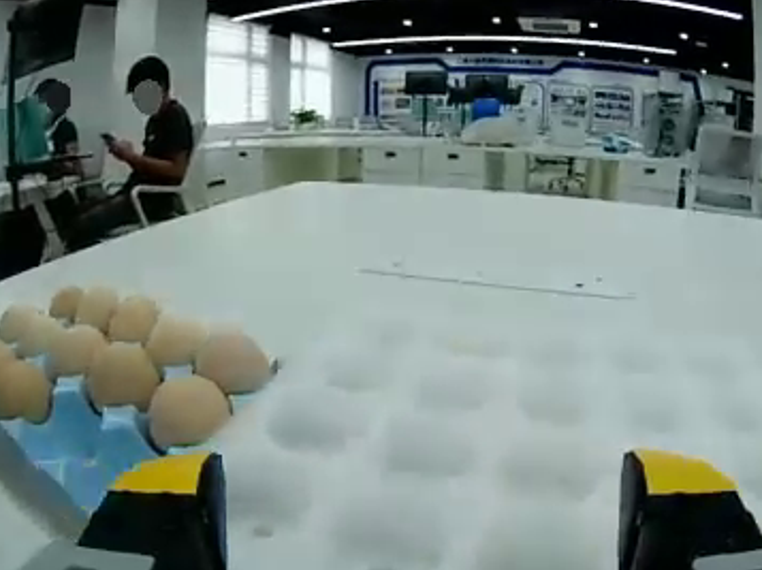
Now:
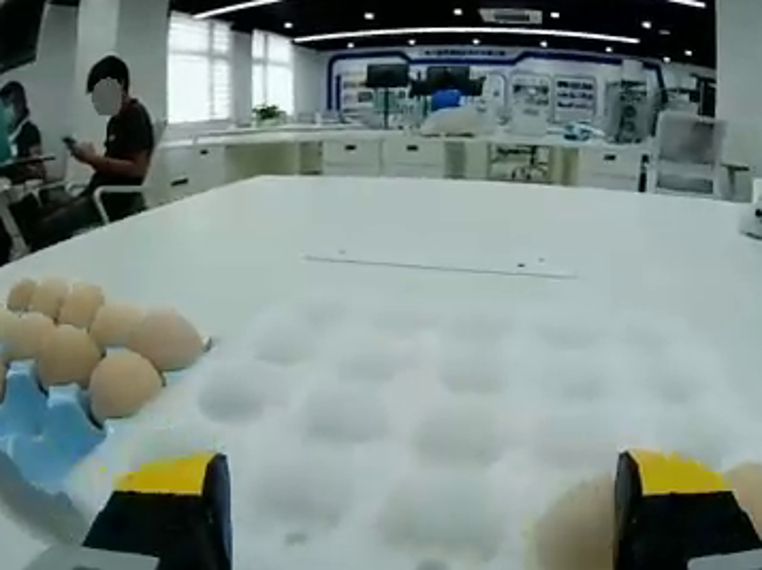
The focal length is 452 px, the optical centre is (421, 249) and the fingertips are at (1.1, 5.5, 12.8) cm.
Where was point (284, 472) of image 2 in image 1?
[367, 506]
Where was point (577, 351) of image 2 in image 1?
[642, 376]
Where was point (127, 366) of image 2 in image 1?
[191, 389]
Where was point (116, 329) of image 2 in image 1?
[175, 348]
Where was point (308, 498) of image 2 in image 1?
[396, 535]
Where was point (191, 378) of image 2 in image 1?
[259, 404]
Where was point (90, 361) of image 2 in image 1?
[148, 382]
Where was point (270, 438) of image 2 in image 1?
[353, 471]
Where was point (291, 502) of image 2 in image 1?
[372, 537]
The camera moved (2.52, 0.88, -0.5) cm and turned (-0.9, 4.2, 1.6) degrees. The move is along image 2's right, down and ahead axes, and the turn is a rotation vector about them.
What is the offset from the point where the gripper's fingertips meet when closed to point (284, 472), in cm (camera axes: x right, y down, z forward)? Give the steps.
Match in image 1: (367, 506)
Lens distortion: too large to triangulate
Depth by eye ≈ 15.1 cm
Right of the camera ≈ -5.2 cm
Down from the camera ≈ 8.5 cm
From the fingertips = (right, down, depth) - fingertips = (-5.2, 8.5, 15.1) - (1.1, 5.5, 12.8) = (-6.3, 3.0, 2.3) cm
Is that point where the fingertips would close? no
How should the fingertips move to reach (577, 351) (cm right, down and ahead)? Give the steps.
Match in image 1: (642, 376)
Lens distortion: too large to triangulate
Depth by eye ≈ 24.7 cm
Right of the camera ≈ 9.0 cm
Down from the camera ≈ 5.9 cm
From the fingertips = (right, down, depth) - fingertips = (9.0, 5.9, 24.7) - (1.1, 5.5, 12.8) = (7.9, 0.4, 11.9) cm
Is that point where the fingertips would close? no
